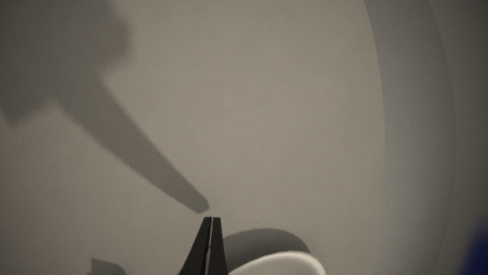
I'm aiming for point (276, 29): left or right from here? right
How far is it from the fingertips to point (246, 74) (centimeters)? 11.1cm
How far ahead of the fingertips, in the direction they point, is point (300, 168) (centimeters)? 3.4cm
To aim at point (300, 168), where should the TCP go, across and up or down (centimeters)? 7.3cm to the right and 2.7cm up
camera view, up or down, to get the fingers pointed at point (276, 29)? up
